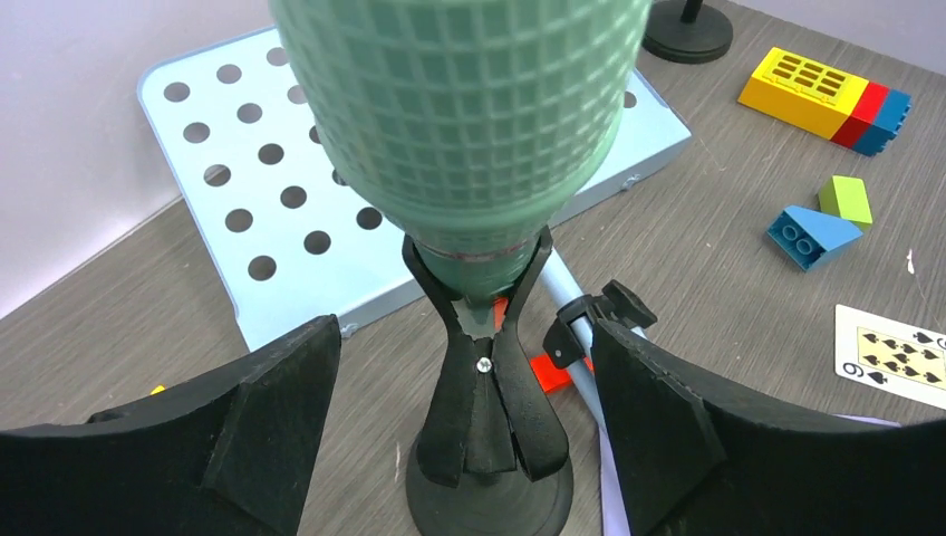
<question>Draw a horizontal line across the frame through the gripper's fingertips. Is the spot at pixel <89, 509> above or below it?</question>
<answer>Below</answer>
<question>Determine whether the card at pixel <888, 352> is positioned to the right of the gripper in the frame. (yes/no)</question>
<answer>Yes</answer>
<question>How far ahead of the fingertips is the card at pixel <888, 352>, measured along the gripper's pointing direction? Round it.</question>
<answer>0.10 m</answer>
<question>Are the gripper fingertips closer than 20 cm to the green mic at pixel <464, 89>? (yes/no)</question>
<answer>Yes</answer>
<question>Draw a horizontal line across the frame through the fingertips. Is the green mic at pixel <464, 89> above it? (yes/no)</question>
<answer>Yes</answer>
